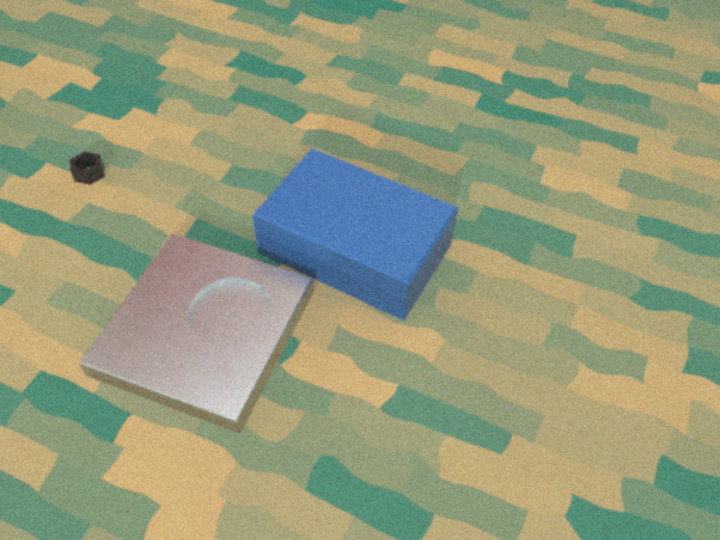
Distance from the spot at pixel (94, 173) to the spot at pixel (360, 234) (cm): 12.6 cm
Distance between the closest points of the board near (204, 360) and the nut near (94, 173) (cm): 5.5 cm
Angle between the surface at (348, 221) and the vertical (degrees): 90°
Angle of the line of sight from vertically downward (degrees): 38°
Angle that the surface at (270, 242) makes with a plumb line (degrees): 0°
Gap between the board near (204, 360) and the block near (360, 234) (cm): 0.5 cm
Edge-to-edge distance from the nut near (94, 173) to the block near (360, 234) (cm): 8.3 cm
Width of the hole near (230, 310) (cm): 3.0 cm
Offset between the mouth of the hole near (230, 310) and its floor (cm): 0.3 cm
